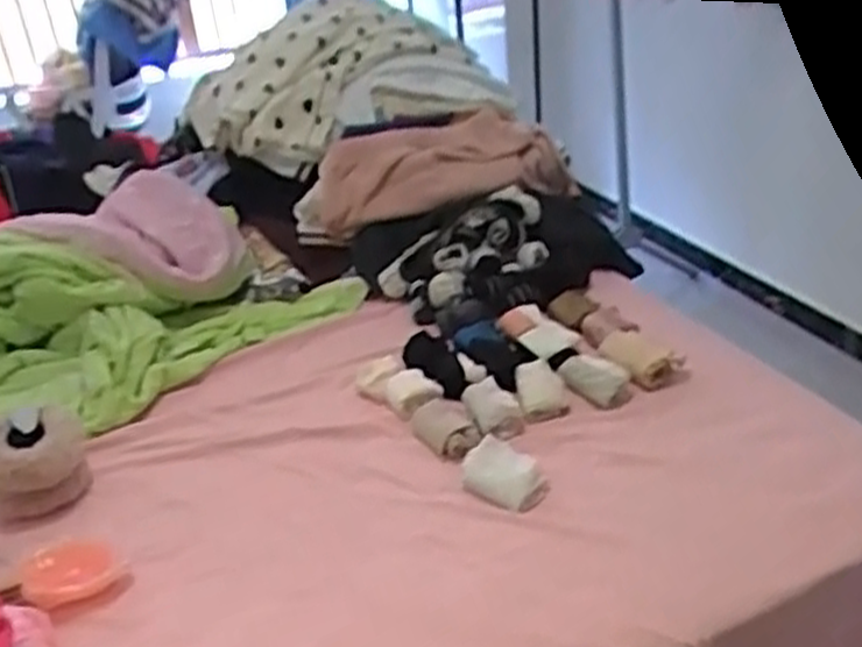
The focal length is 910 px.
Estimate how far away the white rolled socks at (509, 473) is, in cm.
116.1
